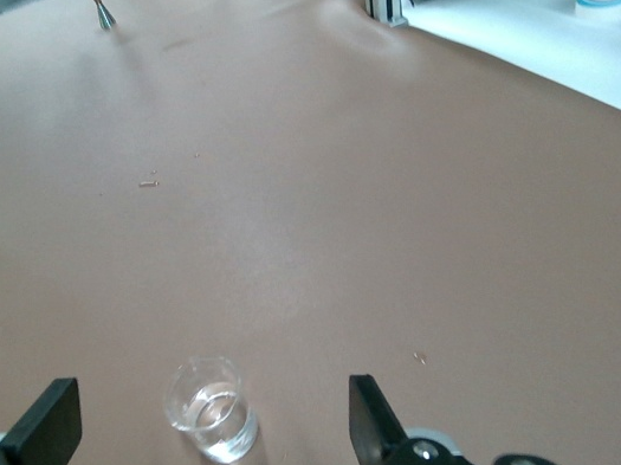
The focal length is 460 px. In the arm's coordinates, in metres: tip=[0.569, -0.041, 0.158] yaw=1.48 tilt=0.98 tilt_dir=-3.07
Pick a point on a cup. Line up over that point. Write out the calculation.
Cup: pixel (209, 407)
Going straight down, the gripper lands: below the picture
Error right in the picture: about -0.058 m
Error up in the picture: about 0.073 m
Picture right, in the arm's axes = (cos(yaw), sin(yaw)) = (cos(1.48), sin(1.48)) = (0.091, 0.996)
Picture up, in the arm's axes = (-sin(yaw), cos(yaw)) = (-0.996, 0.091)
Move = error right * picture right + error up * picture up = -0.058 * (0.091, 0.996) + 0.073 * (-0.996, 0.091) = (-0.078, -0.051) m
Goal = tip + move = (0.569, -0.041) + (-0.078, -0.051) = (0.491, -0.092) m
Length of the move = sqrt((-0.078)^2 + (-0.051)^2) = 0.093 m
Lined up before moving (within 0.02 m)? 0.093 >= 0.02, so no
